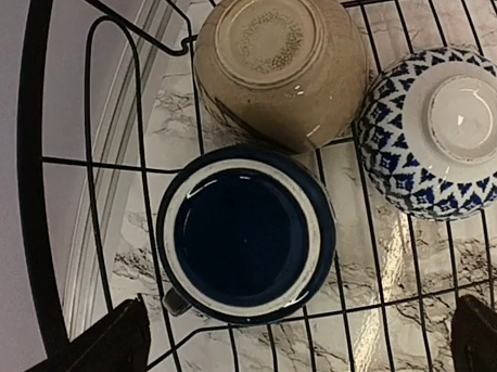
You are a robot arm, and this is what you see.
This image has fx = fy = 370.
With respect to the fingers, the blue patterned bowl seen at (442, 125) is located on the right.
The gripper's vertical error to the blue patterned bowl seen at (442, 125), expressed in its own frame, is 0.015 m up.
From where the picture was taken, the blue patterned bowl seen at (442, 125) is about 0.182 m away.
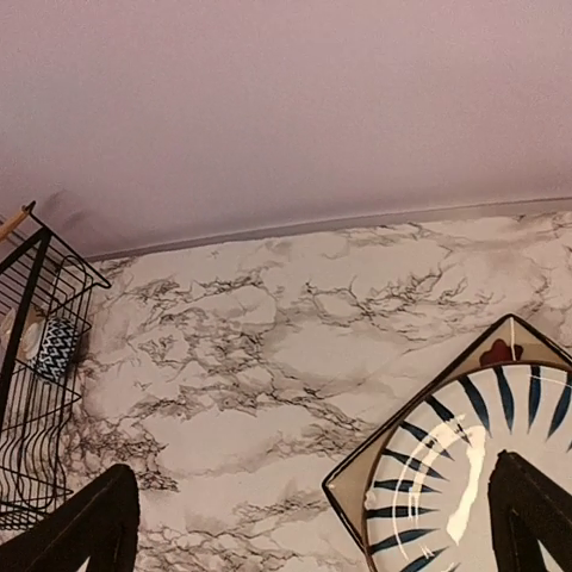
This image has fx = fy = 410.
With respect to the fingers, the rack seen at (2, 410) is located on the left.
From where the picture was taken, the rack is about 0.352 m away.
